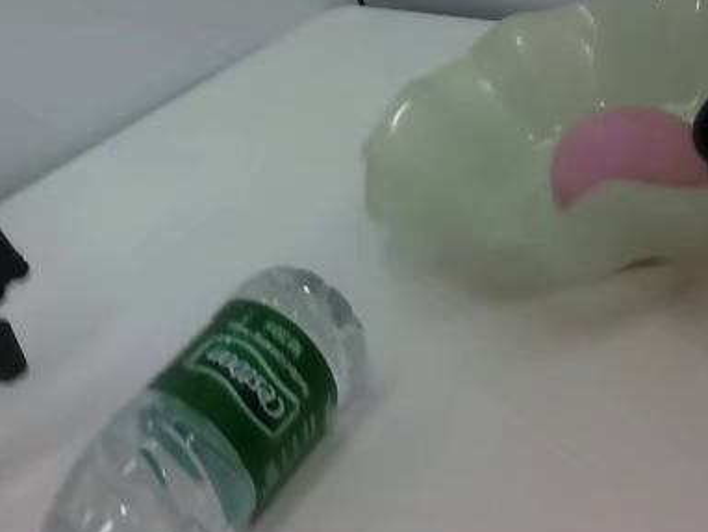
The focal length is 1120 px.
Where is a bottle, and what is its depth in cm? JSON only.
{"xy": [219, 412], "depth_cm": 40.0}
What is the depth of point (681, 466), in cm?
35.7
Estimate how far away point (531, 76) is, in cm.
57.5
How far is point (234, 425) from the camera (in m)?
0.400
